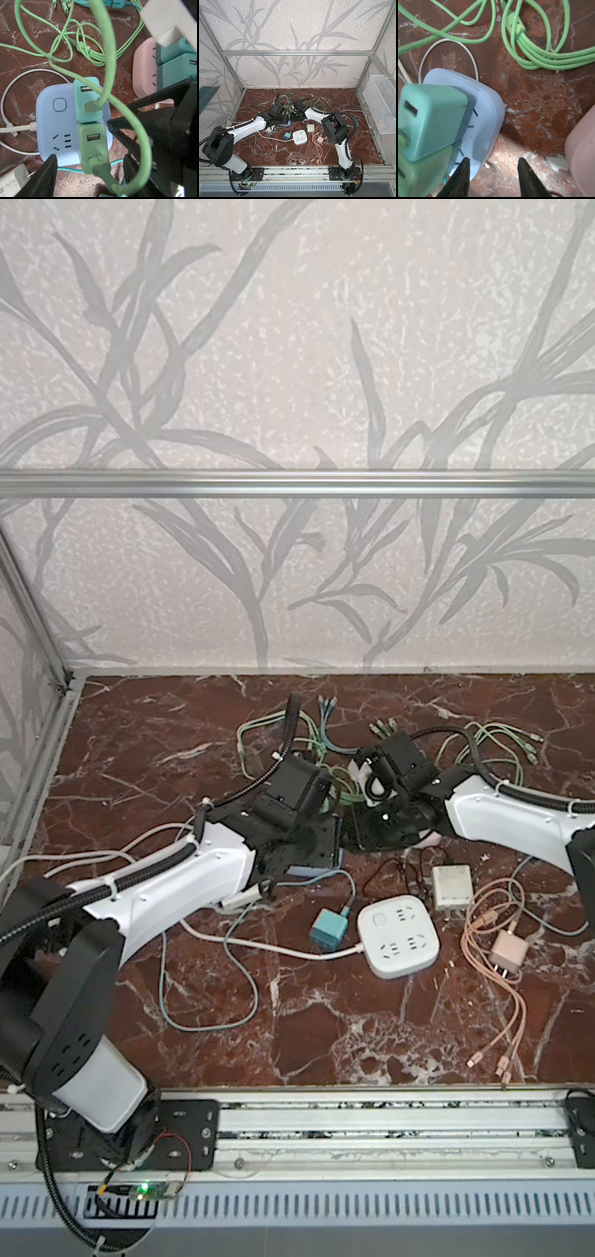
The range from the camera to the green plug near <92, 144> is 3.9 in.
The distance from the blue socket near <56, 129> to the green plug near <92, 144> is 2.4 in.
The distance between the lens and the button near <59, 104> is 5.5 in.
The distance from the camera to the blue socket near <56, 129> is 5.4 in.
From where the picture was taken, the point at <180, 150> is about 2.8 in away.
